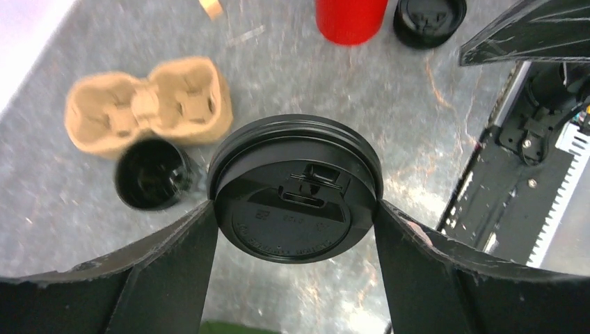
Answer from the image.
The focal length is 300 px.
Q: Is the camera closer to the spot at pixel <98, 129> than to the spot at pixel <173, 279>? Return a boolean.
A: false
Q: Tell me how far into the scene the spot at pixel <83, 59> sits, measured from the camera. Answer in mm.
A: 506 millimeters
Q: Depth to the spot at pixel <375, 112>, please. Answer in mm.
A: 447 millimeters
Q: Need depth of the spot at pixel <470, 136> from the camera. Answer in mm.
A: 429 millimeters
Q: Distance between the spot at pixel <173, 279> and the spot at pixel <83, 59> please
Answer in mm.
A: 573 millimeters
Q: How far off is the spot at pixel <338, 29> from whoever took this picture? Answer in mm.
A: 433 millimeters
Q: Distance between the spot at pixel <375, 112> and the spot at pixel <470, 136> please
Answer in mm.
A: 139 millimeters
